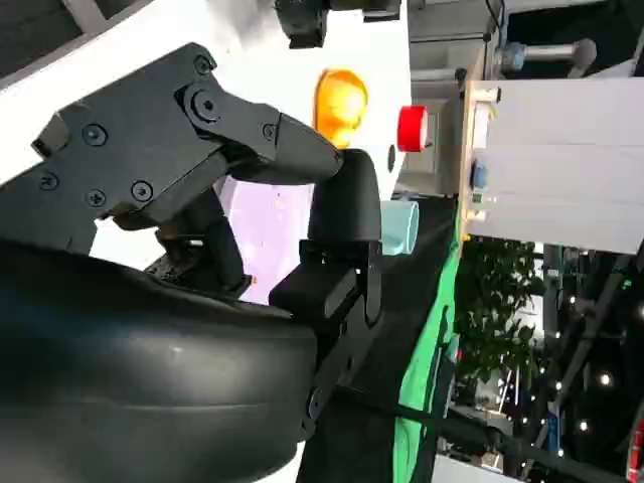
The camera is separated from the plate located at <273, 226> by 0.38 m.
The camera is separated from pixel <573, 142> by 1.92 m.
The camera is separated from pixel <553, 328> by 3.99 m.
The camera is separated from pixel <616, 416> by 3.79 m.
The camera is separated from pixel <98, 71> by 0.19 m.
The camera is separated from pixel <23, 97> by 0.16 m.
